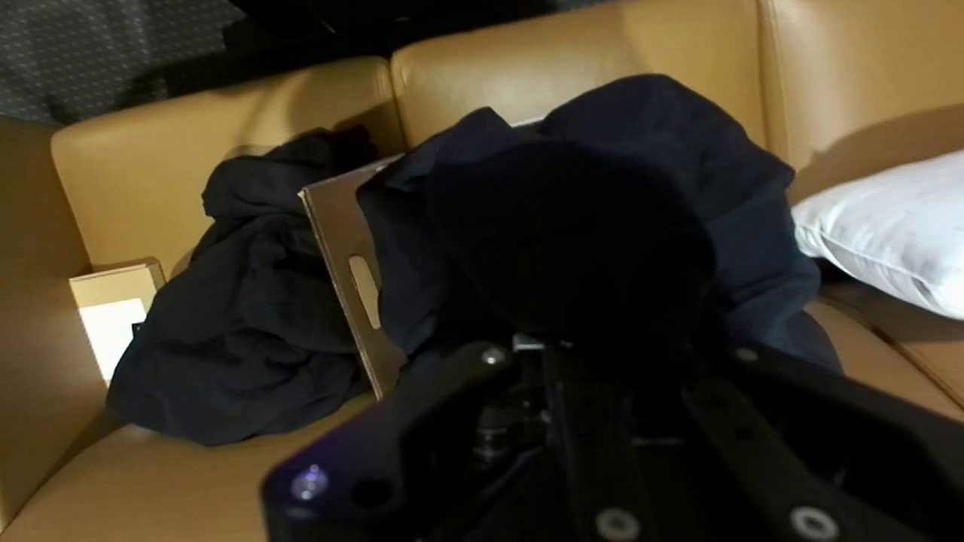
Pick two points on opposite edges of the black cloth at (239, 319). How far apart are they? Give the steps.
Physical size: about 39.9 cm
Edge pixels: (235, 441), (245, 156)
Size in pixels = sqrt((245 - 235)^2 + (441 - 156)^2) = 285 px
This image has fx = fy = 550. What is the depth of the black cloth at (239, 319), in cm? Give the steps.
Depth = focal length * physical size / size in pixels = 550 * 39.9 / 285 = 77.0 cm
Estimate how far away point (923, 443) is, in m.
0.10
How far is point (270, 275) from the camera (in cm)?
71.9
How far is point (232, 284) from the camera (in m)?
0.80
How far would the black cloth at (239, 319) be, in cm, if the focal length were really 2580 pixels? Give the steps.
Depth = focal length * physical size / size in pixels = 2580 * 39.9 / 285 = 361.2 cm
